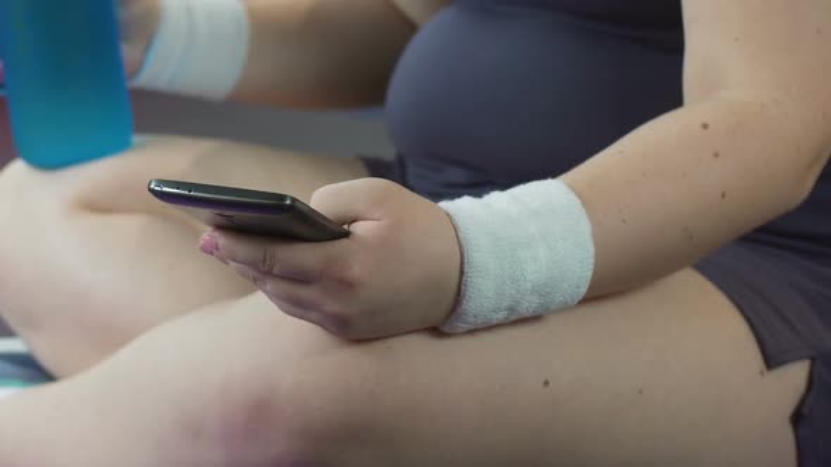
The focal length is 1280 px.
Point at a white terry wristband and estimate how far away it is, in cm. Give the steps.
Pixel: (520, 253)
Edges: (447, 331), (576, 196)
Apparent size = √((576 - 447)² + (331 - 196)²) = 187 px
Actual size ≈ 11.3 cm
Depth = focal length · actual size / apparent size = 1280 · 11.3 / 187 = 77.3 cm
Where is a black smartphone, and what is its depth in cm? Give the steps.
Pixel: (248, 211)
Edges: (148, 187), (348, 234)
Apparent size = √((348 - 148)² + (234 - 187)²) = 205 px
Actual size ≈ 11.0 cm
Depth = focal length · actual size / apparent size = 1280 · 11.0 / 205 = 68.7 cm
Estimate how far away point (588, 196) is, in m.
0.791
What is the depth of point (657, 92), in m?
0.979
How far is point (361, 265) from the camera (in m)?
0.731
